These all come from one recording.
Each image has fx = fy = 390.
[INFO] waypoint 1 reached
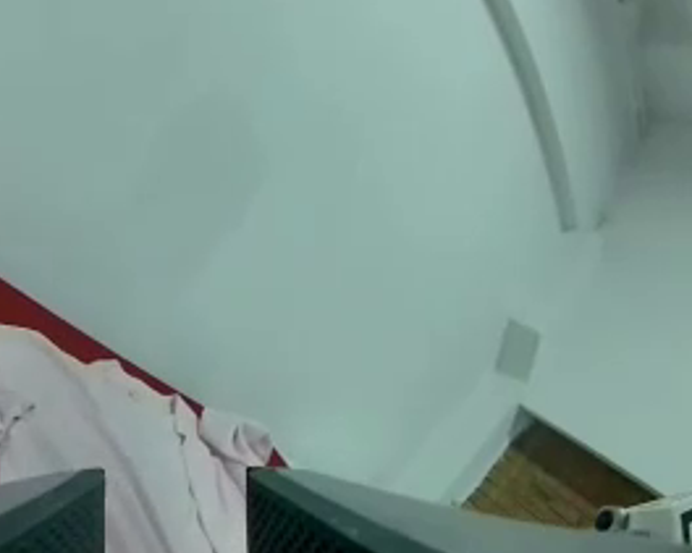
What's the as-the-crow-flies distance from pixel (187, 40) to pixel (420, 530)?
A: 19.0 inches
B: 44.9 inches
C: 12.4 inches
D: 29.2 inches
D
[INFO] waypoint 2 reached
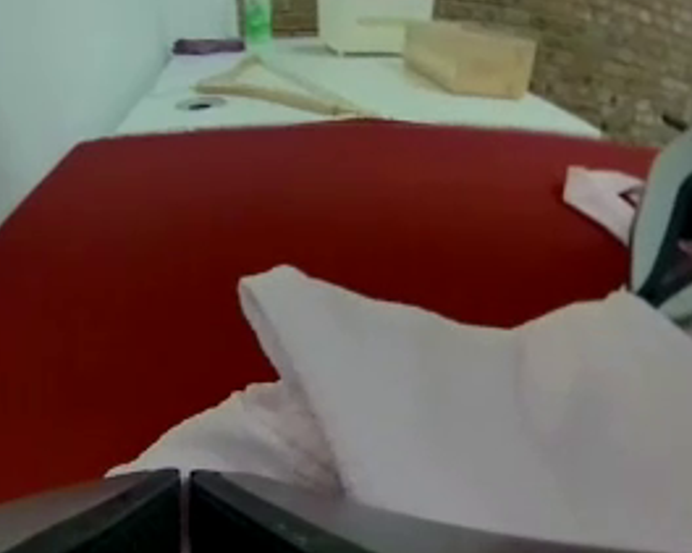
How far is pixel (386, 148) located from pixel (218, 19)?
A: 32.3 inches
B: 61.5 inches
A
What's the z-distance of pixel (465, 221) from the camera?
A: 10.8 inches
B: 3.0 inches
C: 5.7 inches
A
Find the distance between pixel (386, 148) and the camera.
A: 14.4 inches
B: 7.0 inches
A
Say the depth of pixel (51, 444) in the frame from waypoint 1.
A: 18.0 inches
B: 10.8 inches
B
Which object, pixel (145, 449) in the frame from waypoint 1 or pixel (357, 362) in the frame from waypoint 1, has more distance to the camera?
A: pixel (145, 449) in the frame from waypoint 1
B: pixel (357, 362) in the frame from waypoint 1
B
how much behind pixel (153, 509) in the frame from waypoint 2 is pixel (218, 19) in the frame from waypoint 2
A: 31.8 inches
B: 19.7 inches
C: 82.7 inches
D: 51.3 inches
A
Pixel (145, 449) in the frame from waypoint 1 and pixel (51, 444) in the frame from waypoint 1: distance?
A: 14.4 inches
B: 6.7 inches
B
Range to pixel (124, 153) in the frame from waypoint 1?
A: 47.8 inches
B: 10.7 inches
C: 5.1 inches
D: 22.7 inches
D
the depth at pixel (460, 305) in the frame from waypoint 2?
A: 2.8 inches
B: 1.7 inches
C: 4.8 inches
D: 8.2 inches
D
